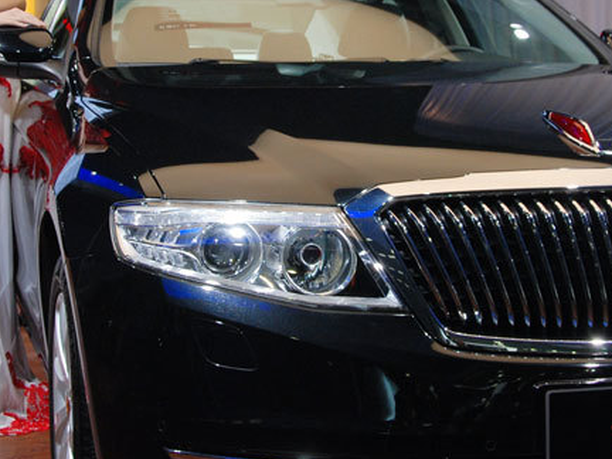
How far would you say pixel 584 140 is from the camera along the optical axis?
5.94ft

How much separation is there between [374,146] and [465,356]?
0.37 metres

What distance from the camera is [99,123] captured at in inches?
80.5

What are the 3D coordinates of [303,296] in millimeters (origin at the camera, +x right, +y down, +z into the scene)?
(-3, 89, 1598)

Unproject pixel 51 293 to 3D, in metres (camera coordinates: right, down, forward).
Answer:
(-0.49, 0.12, 2.31)

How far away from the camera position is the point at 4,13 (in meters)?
2.86

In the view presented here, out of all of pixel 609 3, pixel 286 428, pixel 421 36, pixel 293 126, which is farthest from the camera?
pixel 609 3

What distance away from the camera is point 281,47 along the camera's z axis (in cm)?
252

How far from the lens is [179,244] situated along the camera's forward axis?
1.66 meters

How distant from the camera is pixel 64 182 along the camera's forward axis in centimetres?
209

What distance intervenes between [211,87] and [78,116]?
10.4 inches

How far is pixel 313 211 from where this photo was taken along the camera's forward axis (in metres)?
1.63

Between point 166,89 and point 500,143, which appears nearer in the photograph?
point 500,143

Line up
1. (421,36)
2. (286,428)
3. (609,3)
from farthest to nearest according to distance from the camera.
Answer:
(609,3) → (421,36) → (286,428)

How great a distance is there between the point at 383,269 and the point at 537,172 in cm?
28

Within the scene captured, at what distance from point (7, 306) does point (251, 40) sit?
1064mm

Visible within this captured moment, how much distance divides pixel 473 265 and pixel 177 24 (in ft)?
3.75

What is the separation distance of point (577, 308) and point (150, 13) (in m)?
1.27

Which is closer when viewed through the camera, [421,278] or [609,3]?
[421,278]

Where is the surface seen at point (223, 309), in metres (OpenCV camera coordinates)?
(-0.11, 0.11, 1.59)

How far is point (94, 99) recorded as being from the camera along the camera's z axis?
85.7 inches

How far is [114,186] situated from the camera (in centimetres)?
182

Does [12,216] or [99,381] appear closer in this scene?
[99,381]
